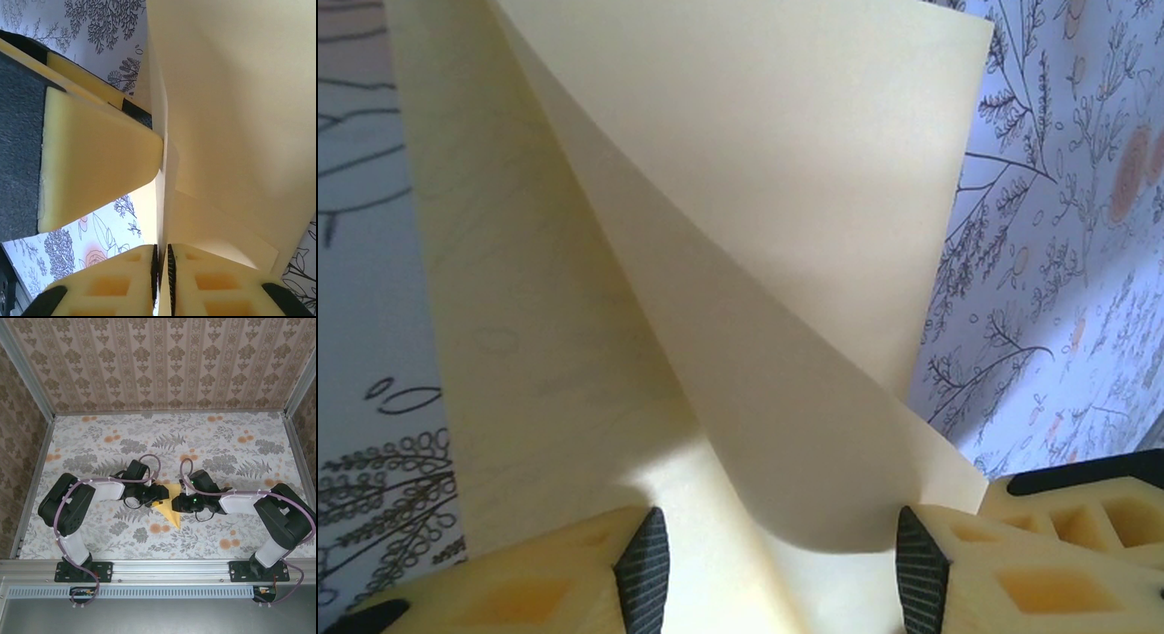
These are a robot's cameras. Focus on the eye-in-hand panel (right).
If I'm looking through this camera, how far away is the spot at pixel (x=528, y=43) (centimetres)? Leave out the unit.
6.1

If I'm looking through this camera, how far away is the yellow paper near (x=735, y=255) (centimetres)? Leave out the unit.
8.9

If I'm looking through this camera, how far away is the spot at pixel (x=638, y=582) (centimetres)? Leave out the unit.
7.9

